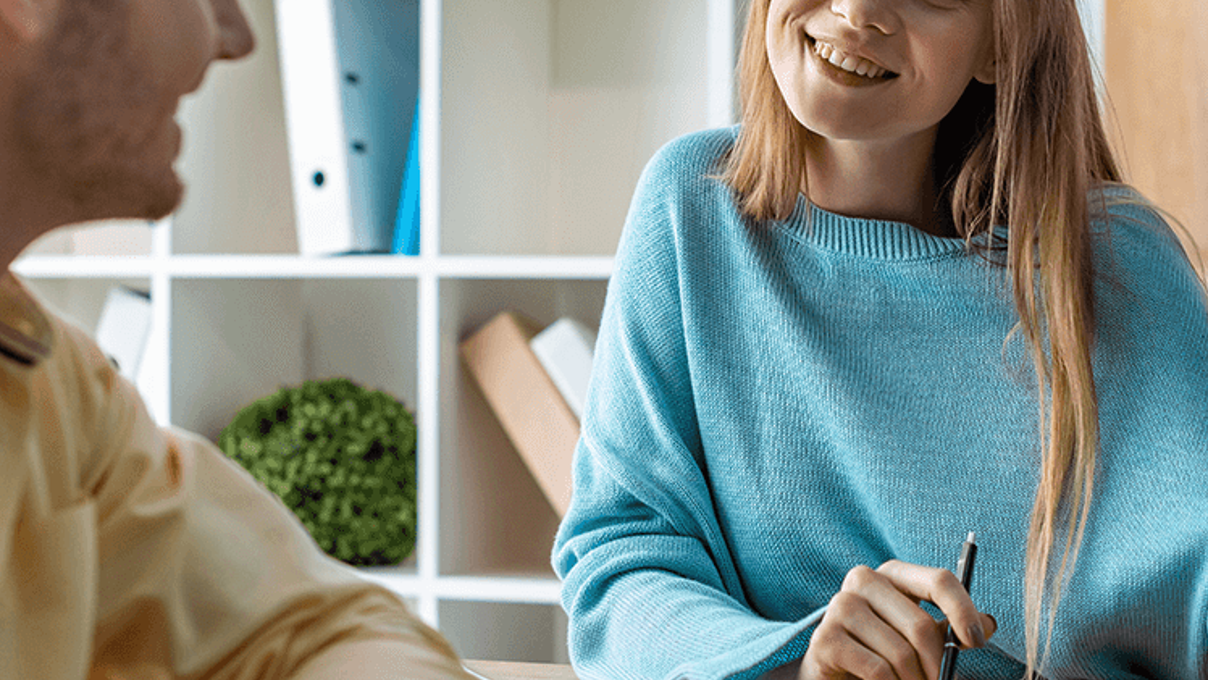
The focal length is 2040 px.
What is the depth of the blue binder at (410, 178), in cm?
275.2
